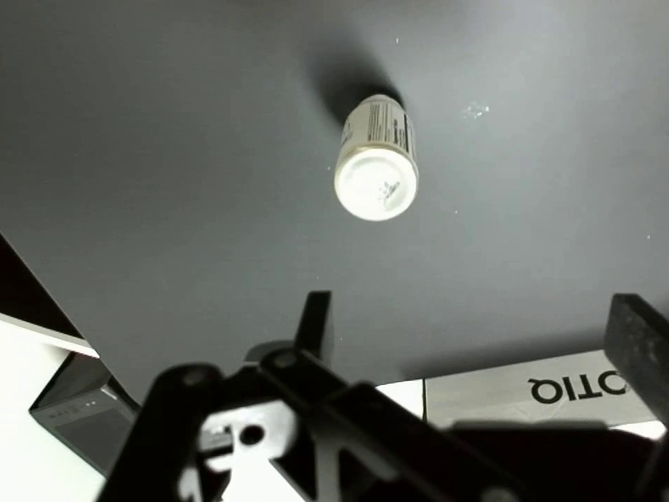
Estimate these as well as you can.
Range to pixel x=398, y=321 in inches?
19.7 inches
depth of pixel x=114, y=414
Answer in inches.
43.3 inches
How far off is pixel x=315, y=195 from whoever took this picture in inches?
16.8 inches
